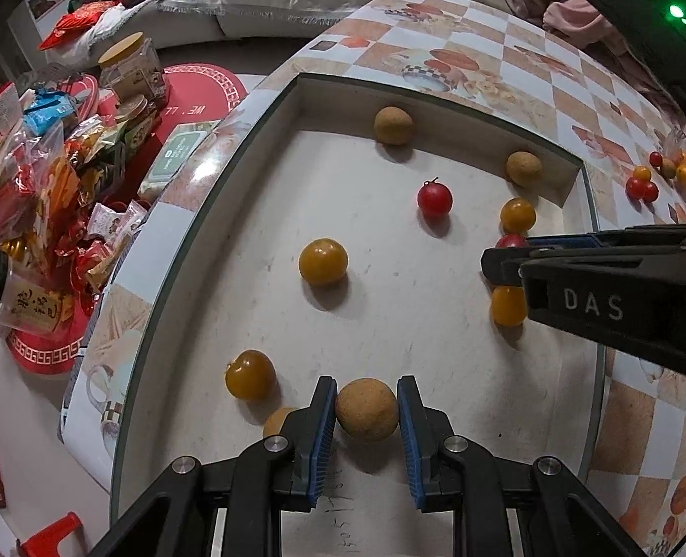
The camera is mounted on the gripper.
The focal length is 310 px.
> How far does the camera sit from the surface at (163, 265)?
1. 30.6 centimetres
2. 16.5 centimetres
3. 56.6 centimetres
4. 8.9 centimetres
2. 16.5 centimetres
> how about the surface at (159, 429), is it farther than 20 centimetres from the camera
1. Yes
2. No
2. No
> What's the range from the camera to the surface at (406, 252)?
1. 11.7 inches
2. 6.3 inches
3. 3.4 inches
2. 6.3 inches
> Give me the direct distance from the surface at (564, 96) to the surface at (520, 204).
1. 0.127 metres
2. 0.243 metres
2. 0.243 metres
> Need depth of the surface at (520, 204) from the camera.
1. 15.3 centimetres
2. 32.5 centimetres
1. 15.3 centimetres
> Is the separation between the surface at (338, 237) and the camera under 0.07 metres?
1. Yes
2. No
2. No
